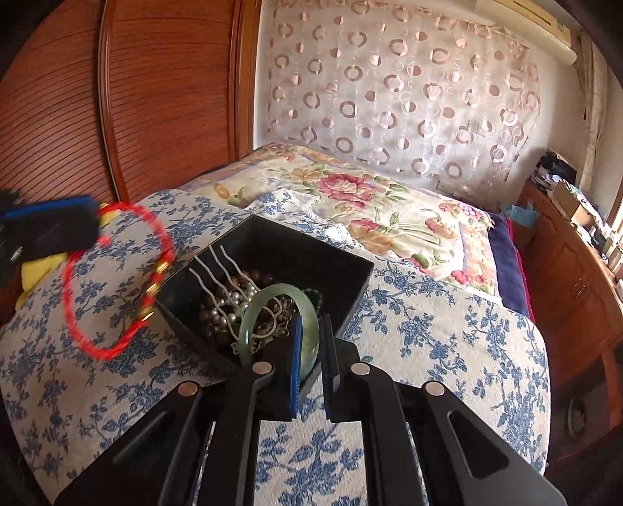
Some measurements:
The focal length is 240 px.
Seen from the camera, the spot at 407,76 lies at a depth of 1275 millimeters.
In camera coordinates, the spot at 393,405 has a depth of 60 millimeters.
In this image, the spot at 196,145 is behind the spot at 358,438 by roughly 808 millimeters.
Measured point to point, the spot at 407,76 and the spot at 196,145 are 1548 millimeters apart.
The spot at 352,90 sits 1513 millimeters from the camera.
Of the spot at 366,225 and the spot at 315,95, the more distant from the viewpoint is the spot at 315,95.
